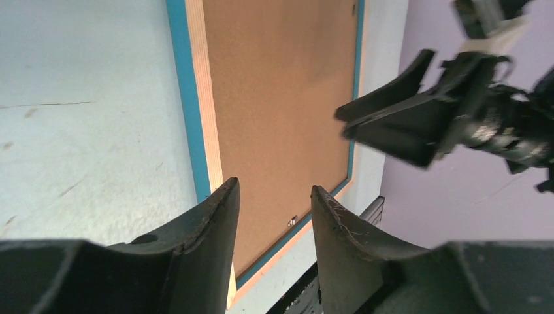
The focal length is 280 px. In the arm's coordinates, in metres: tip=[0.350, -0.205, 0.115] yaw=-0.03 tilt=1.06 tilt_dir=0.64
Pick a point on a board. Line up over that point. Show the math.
Board: pixel (280, 98)
Spot straight below the gripper: (158, 156)
Error right in the picture: about 0.144 m
Error up in the picture: about 0.030 m
Picture right, in the arm's axes = (cos(yaw), sin(yaw)) = (cos(-0.03), sin(-0.03)) = (1.000, -0.030)
Picture up, in the arm's axes = (-sin(yaw), cos(yaw)) = (0.030, 1.000)
Move = error right * picture right + error up * picture up = 0.144 * (1.000, -0.030) + 0.030 * (0.030, 1.000) = (0.145, 0.026) m
New position = tip + move = (0.350, -0.205) + (0.145, 0.026) = (0.495, -0.179) m
Length of the move = sqrt(0.145^2 + 0.026^2) = 0.147 m
Already lined up (within 0.02 m)? 0.147 >= 0.02, so no
